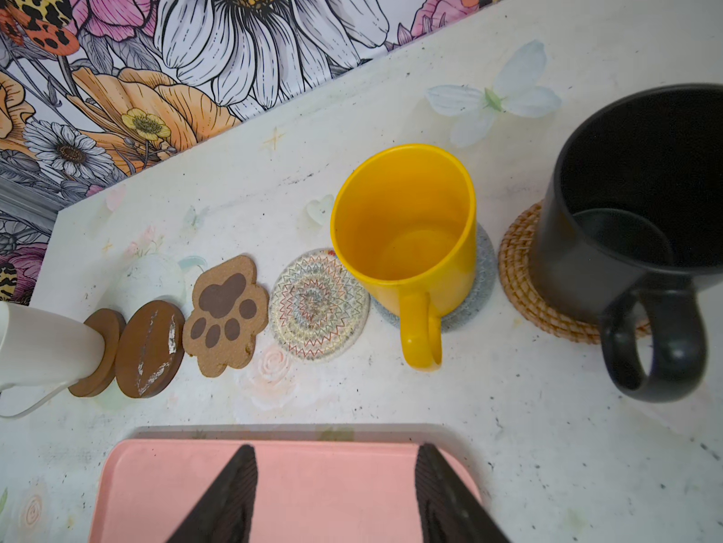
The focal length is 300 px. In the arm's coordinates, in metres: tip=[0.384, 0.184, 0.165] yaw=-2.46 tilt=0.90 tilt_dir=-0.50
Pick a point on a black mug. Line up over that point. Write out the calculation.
Black mug: at (658, 217)
Where the gripper would land: (421, 428)
Gap right in the picture ≈ 0.156 m
Gap up in the picture ≈ 0.114 m
Picture right, in the arm's axes = (cos(yaw), sin(yaw)) = (cos(-2.46), sin(-2.46)) = (-0.777, -0.630)
Picture up, in the arm's axes = (-sin(yaw), cos(yaw)) = (0.630, -0.777)
Move = gap right * picture right + gap up * picture up = 0.156 * (-0.777, -0.630) + 0.114 * (0.630, -0.777) = (-0.049, -0.187) m
New position = tip + move = (0.384, 0.184) + (-0.049, -0.187) = (0.335, -0.003) m
Distance to move = sqrt((-0.049)^2 + (-0.187)^2) = 0.193 m
Lined up before the move (within 0.02 m)? 0.193 >= 0.02, so no
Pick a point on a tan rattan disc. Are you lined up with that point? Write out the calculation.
Tan rattan disc: at (529, 302)
Where the gripper would land: (421, 428)
Gap right in the picture ≈ 0.085 m
Gap up in the picture ≈ 0.079 m
Picture right, in the arm's axes = (cos(yaw), sin(yaw)) = (cos(-2.46), sin(-2.46)) = (-0.777, -0.630)
Picture up, in the arm's axes = (-sin(yaw), cos(yaw)) = (0.630, -0.777)
Move = gap right * picture right + gap up * picture up = 0.085 * (-0.777, -0.630) + 0.079 * (0.630, -0.777) = (-0.016, -0.115) m
New position = tip + move = (0.384, 0.184) + (-0.016, -0.115) = (0.368, 0.069) m
Distance to move = sqrt((-0.016)^2 + (-0.115)^2) = 0.116 m
Lined up (within 0.02 m)? 0.116 >= 0.02, so no
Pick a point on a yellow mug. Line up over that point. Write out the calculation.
Yellow mug: at (405, 202)
Where the gripper would land: (421, 428)
Gap right in the picture ≈ 0.013 m, ignoring height (the point only appears left of the landing spot because of the viewpoint)
Gap up in the picture ≈ 0.144 m
Picture right, in the arm's axes = (cos(yaw), sin(yaw)) = (cos(-2.46), sin(-2.46)) = (-0.777, -0.630)
Picture up, in the arm's axes = (-sin(yaw), cos(yaw)) = (0.630, -0.777)
Move = gap right * picture right + gap up * picture up = 0.013 * (-0.777, -0.630) + 0.144 * (0.630, -0.777) = (0.081, -0.120) m
New position = tip + move = (0.384, 0.184) + (0.081, -0.120) = (0.465, 0.064) m
Distance to move = sqrt(0.081^2 + (-0.120)^2) = 0.145 m
Lined up before the move (within 0.02 m)? 0.145 >= 0.02, so no
